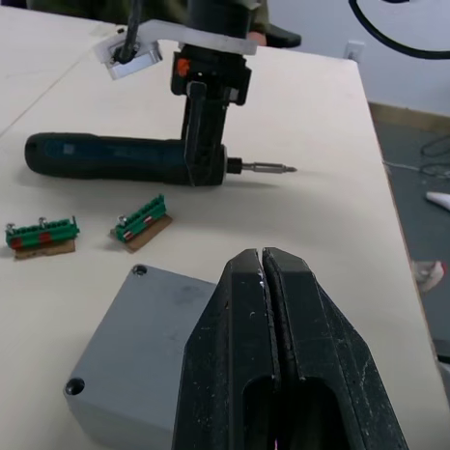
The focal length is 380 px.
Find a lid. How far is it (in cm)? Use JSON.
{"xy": [141, 328], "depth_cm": 18.1}
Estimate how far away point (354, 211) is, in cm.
34.6
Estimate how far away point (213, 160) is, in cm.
32.5
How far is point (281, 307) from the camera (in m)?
0.07
